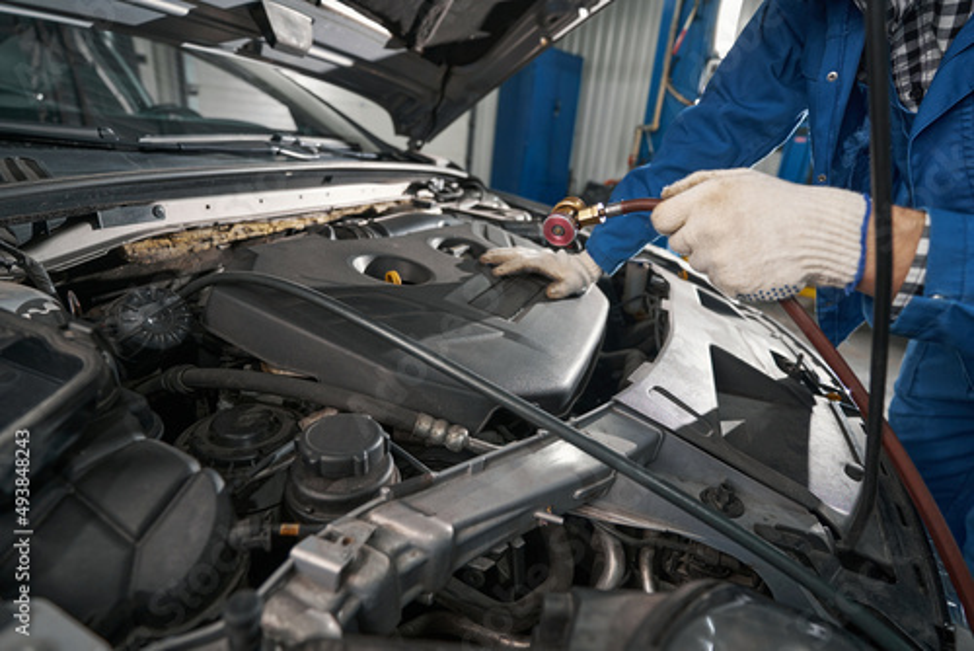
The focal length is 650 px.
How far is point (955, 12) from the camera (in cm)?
73.0
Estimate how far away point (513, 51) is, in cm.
123.5
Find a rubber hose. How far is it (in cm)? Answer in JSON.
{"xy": [279, 388], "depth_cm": 65.8}
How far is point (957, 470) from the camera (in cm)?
90.0
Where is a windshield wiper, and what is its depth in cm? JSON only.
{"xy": [254, 145], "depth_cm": 111.7}
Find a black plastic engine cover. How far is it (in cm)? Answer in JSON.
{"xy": [415, 310], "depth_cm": 74.9}
